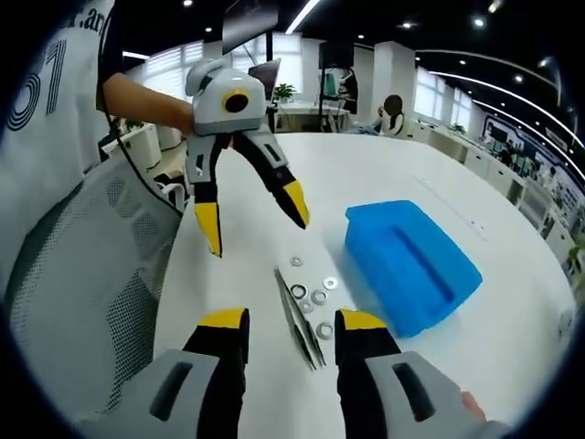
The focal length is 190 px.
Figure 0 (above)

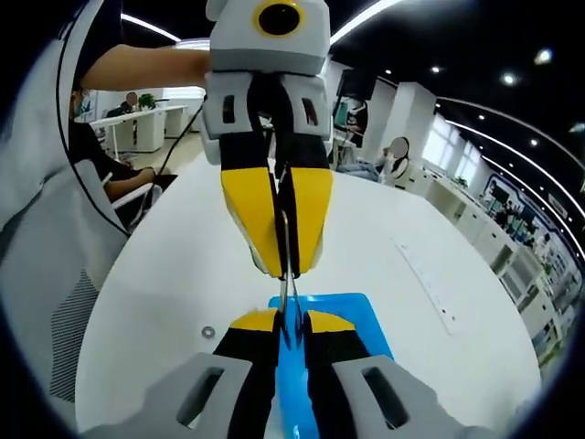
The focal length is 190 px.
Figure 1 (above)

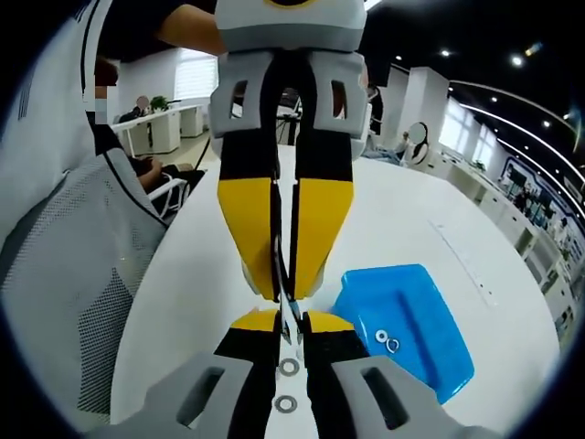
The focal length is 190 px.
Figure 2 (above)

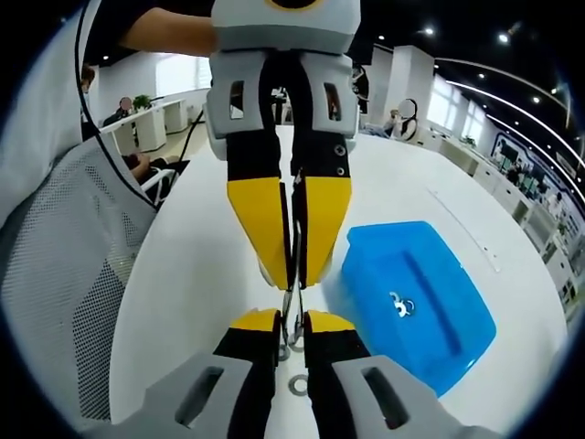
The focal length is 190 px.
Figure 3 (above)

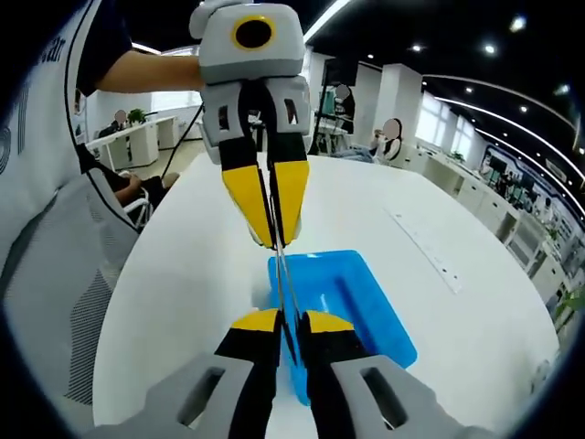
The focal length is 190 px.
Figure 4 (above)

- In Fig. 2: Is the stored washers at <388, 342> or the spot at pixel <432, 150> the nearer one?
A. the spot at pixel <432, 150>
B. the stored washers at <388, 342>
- B
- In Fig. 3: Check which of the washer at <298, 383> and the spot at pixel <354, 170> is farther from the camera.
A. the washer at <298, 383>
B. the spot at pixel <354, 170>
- B
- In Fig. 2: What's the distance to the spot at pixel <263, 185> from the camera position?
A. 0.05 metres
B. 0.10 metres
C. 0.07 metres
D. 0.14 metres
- C
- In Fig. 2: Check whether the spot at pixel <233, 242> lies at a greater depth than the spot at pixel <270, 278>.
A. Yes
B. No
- A
